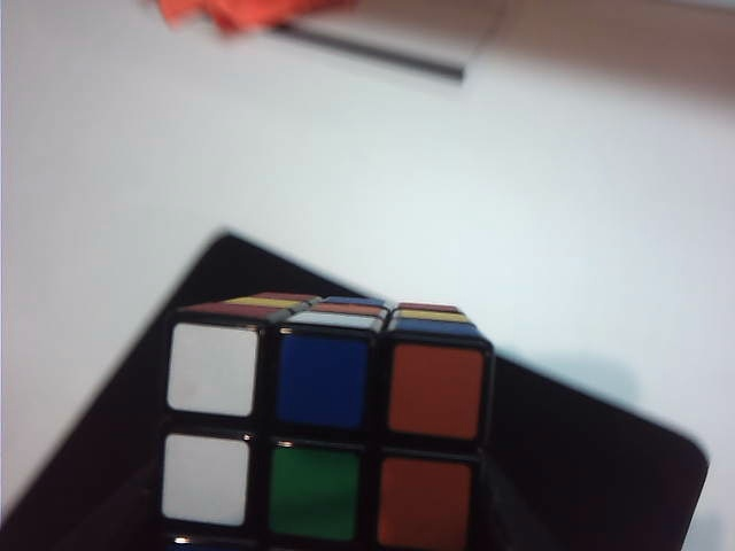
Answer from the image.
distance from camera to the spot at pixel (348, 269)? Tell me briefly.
394 mm.

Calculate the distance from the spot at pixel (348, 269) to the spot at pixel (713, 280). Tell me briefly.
~243 mm

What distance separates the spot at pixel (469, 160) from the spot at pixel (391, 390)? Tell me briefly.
Close to 355 mm.

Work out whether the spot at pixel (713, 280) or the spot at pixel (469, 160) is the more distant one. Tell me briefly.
Looks like the spot at pixel (469, 160).

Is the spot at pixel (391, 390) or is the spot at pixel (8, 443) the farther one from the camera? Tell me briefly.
My answer is the spot at pixel (8, 443).

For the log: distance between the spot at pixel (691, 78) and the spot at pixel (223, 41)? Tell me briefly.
Close to 443 mm.

